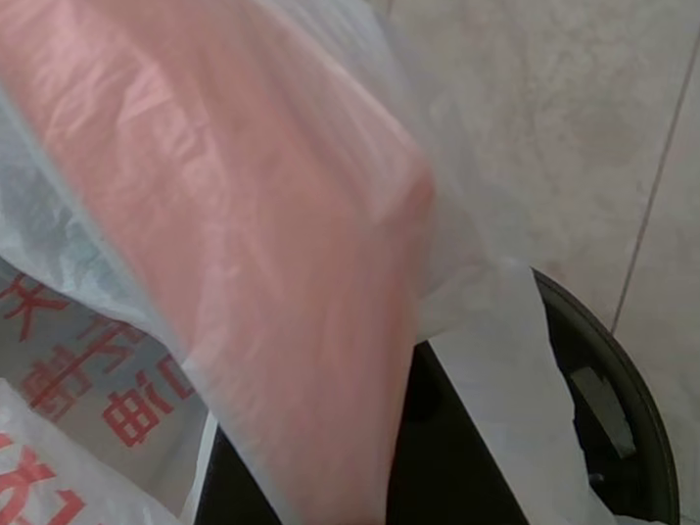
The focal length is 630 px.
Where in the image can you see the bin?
(648, 425)

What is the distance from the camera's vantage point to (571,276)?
0.594m

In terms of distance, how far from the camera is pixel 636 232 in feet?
1.879

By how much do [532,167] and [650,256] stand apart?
13.2cm

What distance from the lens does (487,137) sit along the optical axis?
0.650 meters

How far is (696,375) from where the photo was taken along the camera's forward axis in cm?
54.0

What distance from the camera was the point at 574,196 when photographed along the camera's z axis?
605mm

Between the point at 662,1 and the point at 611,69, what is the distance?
2.82 inches

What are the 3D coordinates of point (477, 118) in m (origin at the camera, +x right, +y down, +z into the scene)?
(0.126, -0.146, 0.659)

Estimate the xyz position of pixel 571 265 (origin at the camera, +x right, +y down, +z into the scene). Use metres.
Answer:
(0.194, 0.003, 0.595)

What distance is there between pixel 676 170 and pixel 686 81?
81 mm

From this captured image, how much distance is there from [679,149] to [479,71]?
0.658ft

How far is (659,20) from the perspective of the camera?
60.7cm

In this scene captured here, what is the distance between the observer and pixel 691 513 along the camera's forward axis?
53.1 centimetres

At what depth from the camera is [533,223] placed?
61.4 centimetres
